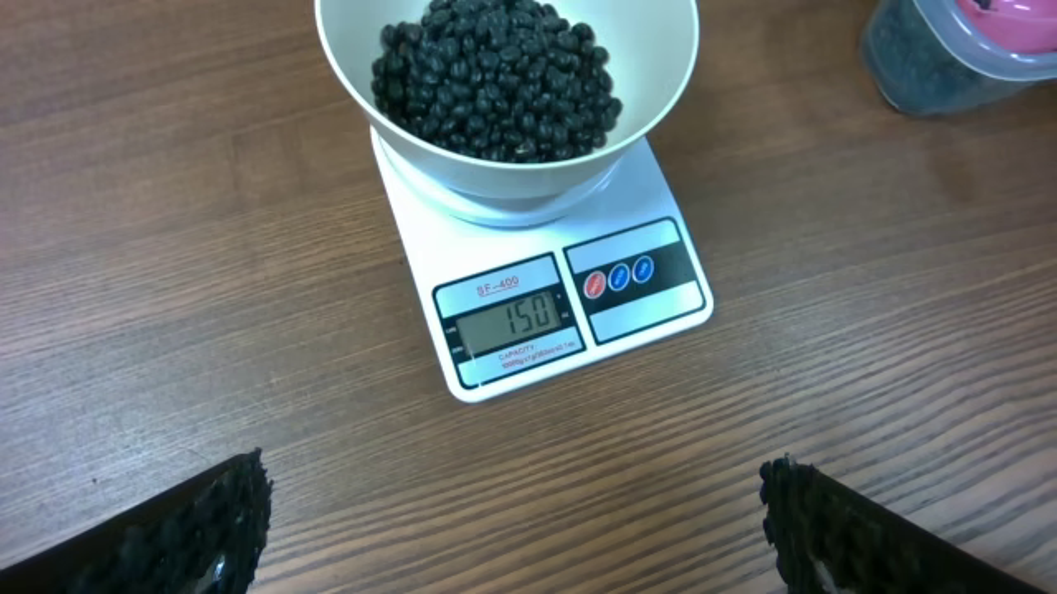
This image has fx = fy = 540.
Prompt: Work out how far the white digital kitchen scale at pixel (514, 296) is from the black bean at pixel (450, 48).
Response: ~12.8cm.

